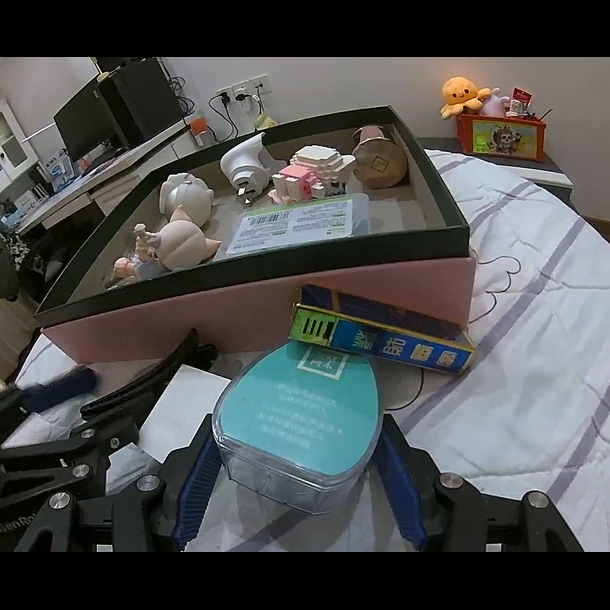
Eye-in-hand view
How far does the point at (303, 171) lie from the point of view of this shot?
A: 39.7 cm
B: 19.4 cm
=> B
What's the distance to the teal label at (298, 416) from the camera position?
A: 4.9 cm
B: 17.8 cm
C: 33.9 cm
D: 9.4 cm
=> D
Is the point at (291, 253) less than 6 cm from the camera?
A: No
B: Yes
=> A
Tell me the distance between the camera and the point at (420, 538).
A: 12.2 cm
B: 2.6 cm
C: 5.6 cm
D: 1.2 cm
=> C
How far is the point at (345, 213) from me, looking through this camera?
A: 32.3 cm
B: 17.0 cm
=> B
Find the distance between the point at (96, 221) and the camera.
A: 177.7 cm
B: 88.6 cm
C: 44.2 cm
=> A
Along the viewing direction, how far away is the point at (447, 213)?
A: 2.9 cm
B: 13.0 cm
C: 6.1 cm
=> B
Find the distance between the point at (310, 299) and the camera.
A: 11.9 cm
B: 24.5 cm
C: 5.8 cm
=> A
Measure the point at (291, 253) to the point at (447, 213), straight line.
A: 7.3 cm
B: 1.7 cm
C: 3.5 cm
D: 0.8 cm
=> A
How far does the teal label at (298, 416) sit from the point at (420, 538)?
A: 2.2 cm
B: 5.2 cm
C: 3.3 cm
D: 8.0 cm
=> B
